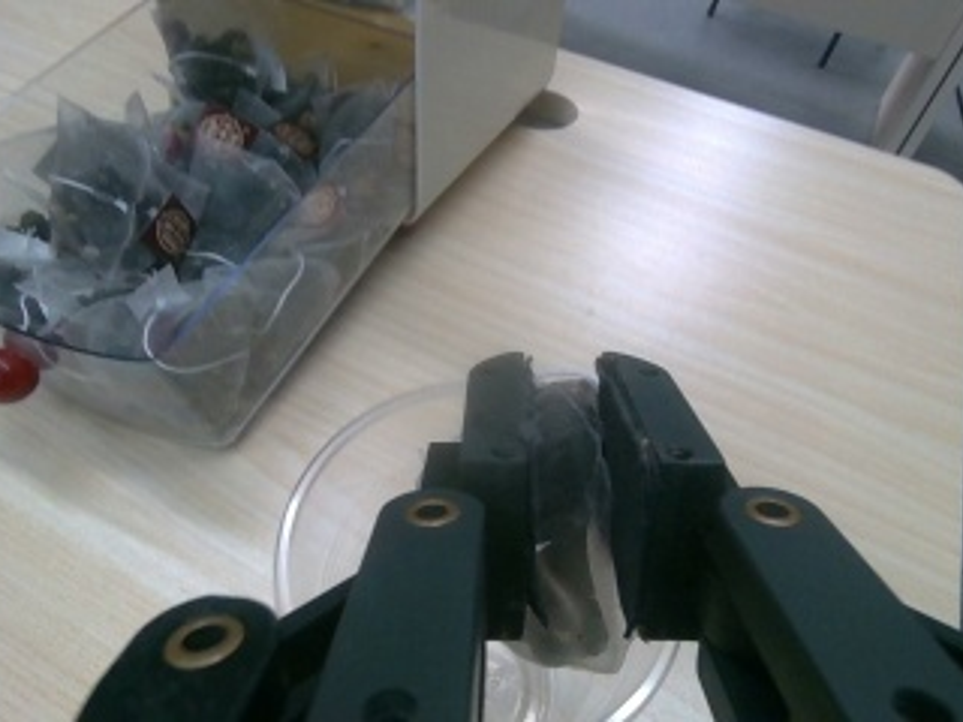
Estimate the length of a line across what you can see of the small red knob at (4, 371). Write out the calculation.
True size ≈ 1.6 cm
Edges: (4, 347), (4, 401)
Size in pixels = 401 − 347 = 54 px
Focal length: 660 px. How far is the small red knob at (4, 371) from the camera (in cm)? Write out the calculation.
Distance from the camera = focal length × true size / size in pixels = 660 × 1.6 / 54 = 19.6 cm
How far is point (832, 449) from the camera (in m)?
0.25
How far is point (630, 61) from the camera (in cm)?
181.7
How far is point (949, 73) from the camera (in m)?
1.29
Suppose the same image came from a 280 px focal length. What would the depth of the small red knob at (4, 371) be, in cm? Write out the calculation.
Distance from the camera = focal length × true size / size in pixels = 280 × 1.6 / 54 = 8.3 cm
